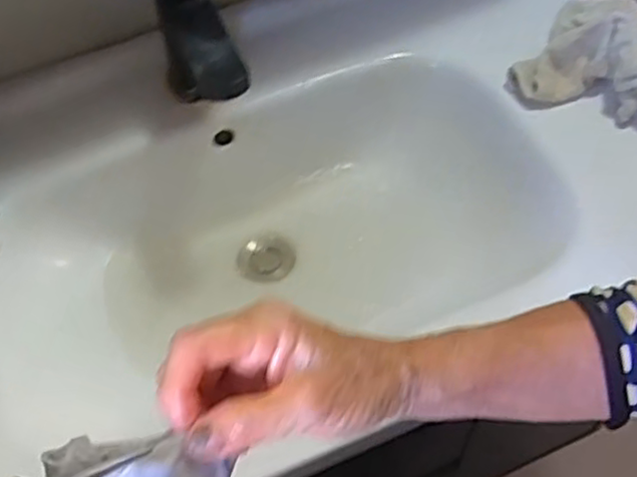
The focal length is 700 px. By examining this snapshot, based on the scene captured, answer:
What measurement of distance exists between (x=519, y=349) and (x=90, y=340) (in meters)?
0.421

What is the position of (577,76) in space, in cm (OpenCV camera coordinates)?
(24.4, -15.2, 69.0)

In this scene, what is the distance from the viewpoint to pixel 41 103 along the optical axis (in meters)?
0.734

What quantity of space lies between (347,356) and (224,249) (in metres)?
0.440

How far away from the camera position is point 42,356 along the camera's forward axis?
59.8cm

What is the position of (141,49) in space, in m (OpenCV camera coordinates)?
(-0.175, -0.185, 0.707)

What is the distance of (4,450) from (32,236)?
0.625 feet

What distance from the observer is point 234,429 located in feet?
0.958

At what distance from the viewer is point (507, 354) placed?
14.05 inches

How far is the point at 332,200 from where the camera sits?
76.0 centimetres

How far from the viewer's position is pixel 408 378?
32.9 centimetres

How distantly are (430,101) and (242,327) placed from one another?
0.465m

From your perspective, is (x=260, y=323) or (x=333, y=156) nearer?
(x=260, y=323)

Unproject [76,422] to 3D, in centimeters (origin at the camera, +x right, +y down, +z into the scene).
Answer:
(-20.9, 15.9, 58.9)

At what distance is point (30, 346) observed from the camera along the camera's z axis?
0.594 meters

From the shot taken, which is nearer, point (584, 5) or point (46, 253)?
point (46, 253)

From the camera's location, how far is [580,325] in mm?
378

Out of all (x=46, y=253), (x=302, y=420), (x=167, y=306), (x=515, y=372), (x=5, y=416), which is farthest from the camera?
(x=167, y=306)

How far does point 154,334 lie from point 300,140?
24.4cm

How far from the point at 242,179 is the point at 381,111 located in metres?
0.157

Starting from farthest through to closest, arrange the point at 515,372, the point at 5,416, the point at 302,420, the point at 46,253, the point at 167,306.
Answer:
the point at 167,306 > the point at 46,253 > the point at 5,416 > the point at 515,372 > the point at 302,420

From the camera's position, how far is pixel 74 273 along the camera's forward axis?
2.135 ft
